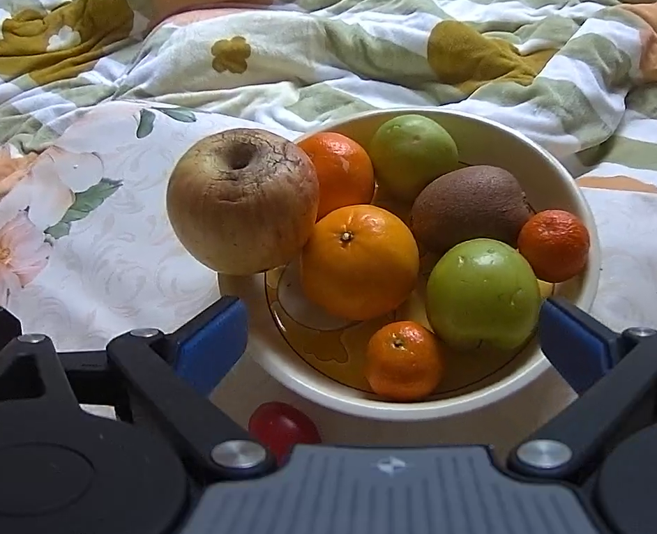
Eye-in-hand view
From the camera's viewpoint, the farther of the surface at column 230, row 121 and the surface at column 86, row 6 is the surface at column 86, row 6.
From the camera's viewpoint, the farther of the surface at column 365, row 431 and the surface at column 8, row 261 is the surface at column 8, row 261.
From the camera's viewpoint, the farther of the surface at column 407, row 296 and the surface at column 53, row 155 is the surface at column 53, row 155.
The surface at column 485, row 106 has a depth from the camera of 21.6 in.
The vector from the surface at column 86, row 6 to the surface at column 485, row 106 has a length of 31.0 in.
